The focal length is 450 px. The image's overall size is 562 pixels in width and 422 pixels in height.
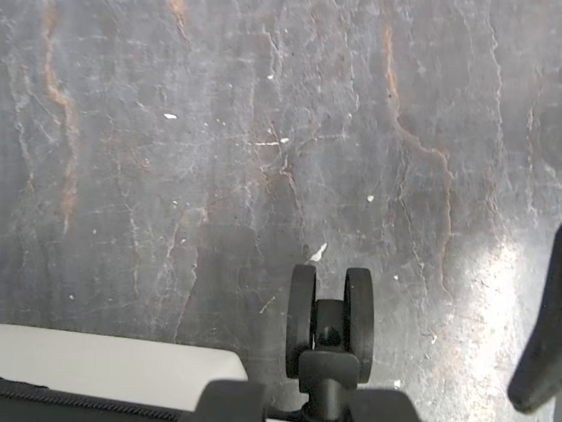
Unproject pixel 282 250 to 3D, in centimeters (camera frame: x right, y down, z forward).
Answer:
(0.3, 2.8, 33.8)

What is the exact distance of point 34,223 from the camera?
349 mm

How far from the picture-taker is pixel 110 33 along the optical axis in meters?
0.361

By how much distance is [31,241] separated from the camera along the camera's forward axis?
348 mm

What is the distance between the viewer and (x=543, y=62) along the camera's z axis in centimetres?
34.2

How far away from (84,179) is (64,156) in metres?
0.023

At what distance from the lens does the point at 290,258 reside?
337 millimetres

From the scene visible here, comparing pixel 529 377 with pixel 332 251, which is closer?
pixel 529 377

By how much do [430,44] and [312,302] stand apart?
21.8cm

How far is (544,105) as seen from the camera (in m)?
0.339

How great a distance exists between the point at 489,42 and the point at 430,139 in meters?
0.091

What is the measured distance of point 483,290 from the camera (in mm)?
328

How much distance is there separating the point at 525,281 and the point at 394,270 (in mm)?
99

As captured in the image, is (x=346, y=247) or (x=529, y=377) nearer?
(x=529, y=377)

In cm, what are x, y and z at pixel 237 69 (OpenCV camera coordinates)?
(-3.3, -10.5, 35.4)

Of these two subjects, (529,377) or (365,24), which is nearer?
(529,377)

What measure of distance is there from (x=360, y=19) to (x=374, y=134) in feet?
0.294

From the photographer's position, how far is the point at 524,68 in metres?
0.343

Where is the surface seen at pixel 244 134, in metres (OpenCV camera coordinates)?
(-0.027, -0.056, 0.348)

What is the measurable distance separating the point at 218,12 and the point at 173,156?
115 millimetres

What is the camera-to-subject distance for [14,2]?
0.368m
